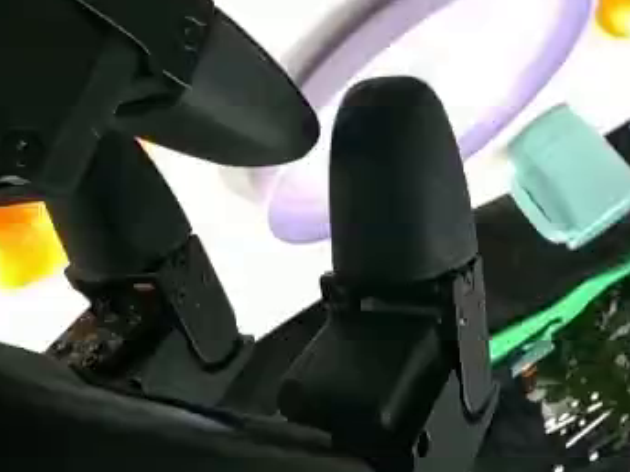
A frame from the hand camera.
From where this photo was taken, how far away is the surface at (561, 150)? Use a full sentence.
Measured from the camera, the surface at (561, 150) is 0.556 m away.
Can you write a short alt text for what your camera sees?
Black robot fingers in front of a bright white surface with a purple-rimmed round item, a pale teal object and some orange shapes.
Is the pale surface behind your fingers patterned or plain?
It looks plain, a bright white with no visible pattern.
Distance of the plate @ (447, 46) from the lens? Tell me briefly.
The camera depth at the plate @ (447, 46) is 0.349 m.
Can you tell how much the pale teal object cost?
No, I can't tell its price from a photo.
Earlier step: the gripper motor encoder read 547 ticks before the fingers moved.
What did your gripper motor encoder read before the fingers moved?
It read 547 ticks.
